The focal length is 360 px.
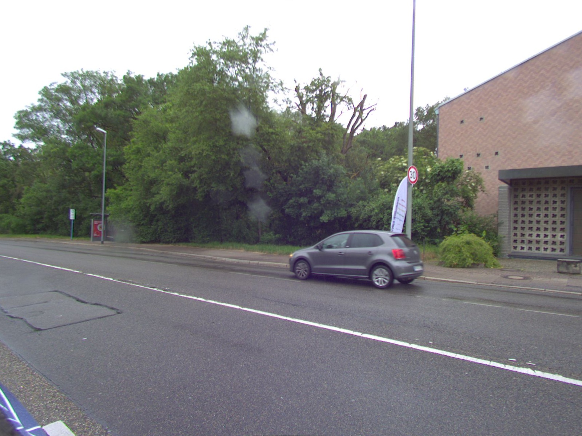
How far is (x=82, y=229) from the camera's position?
1762 inches

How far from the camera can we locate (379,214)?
59.4 feet

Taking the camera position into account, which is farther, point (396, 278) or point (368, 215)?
point (368, 215)

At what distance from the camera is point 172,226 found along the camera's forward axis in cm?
2987

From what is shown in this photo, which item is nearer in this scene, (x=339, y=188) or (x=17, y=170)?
(x=339, y=188)

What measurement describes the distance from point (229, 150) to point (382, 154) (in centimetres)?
4207

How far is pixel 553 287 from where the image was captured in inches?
361

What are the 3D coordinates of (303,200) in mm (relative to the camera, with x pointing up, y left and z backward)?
(902, -683, -19624)

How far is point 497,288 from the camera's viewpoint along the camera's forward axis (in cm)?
927

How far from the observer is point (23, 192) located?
180ft

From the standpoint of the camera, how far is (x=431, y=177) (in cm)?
1837

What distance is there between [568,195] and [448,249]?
1154 centimetres

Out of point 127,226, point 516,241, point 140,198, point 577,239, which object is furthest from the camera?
point 127,226

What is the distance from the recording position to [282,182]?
21.0m

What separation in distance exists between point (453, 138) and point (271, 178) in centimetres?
1158

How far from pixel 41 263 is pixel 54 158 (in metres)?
34.3

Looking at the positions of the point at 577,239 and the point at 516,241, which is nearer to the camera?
the point at 577,239

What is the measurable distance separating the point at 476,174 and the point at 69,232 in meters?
46.4

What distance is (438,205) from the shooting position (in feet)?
56.8

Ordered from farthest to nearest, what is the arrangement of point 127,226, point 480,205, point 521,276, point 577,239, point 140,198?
point 127,226 → point 140,198 → point 480,205 → point 577,239 → point 521,276

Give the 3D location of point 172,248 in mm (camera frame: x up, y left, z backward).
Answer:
(-2308, 9324, -28491)

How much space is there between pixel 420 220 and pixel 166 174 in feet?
59.1

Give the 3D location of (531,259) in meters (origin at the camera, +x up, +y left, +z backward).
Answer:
(-1.76, -10.45, -15.78)
